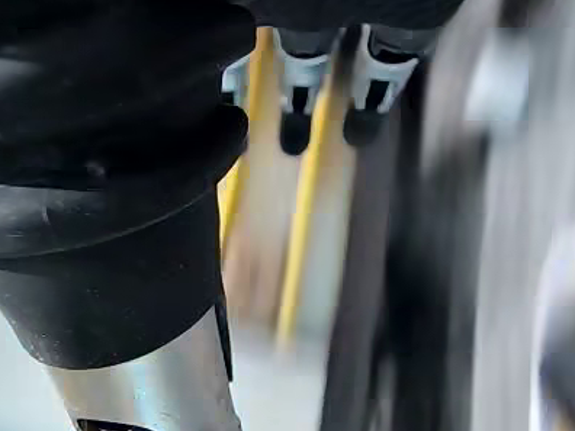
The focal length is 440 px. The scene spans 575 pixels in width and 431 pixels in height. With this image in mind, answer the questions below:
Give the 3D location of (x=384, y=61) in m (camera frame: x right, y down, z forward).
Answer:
(0.032, -0.051, 0.149)

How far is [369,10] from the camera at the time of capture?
95 millimetres

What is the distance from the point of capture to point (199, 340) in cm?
8.5

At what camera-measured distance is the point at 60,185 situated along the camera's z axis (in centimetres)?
5.3

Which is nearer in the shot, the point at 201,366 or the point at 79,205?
the point at 79,205

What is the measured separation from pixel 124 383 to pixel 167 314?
0.049 feet

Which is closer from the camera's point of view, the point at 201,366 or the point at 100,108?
the point at 100,108

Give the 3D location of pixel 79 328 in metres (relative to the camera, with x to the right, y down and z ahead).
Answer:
(-0.034, 0.019, 0.069)

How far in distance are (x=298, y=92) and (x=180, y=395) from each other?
0.136 m

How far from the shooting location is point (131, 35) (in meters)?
0.047

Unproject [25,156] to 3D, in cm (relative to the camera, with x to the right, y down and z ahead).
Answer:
(-3.2, -0.7, 5.0)

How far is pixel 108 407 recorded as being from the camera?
0.078m

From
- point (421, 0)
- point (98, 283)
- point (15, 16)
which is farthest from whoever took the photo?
point (421, 0)

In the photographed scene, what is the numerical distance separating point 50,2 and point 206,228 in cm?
4.4

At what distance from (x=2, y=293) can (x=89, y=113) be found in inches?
1.43

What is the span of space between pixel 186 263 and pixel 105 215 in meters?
0.022

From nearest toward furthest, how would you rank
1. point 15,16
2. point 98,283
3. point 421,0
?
point 15,16 < point 98,283 < point 421,0

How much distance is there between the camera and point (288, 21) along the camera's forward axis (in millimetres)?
98

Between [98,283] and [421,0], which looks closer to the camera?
[98,283]

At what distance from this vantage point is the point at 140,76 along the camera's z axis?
1.94 inches

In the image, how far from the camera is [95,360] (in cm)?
7.3

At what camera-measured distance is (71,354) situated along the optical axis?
0.071 metres
